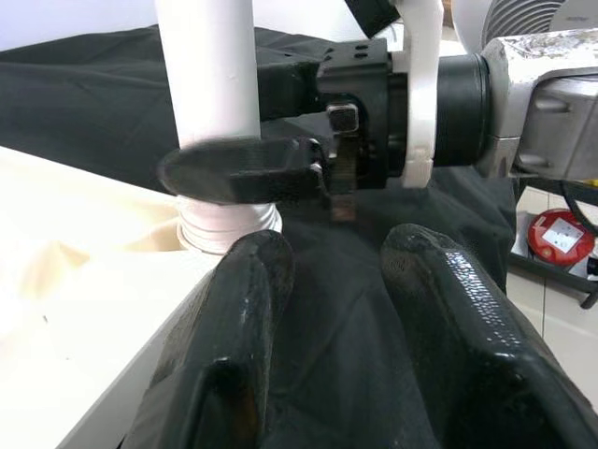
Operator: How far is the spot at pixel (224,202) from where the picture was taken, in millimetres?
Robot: about 146 mm
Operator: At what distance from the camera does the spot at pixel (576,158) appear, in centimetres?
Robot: about 13.4 cm
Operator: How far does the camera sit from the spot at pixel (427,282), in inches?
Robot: about 2.7 in
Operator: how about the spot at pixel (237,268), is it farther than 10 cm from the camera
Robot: nope
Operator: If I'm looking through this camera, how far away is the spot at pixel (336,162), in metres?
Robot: about 0.140 m
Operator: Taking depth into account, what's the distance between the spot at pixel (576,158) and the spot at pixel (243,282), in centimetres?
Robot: about 13.1 cm
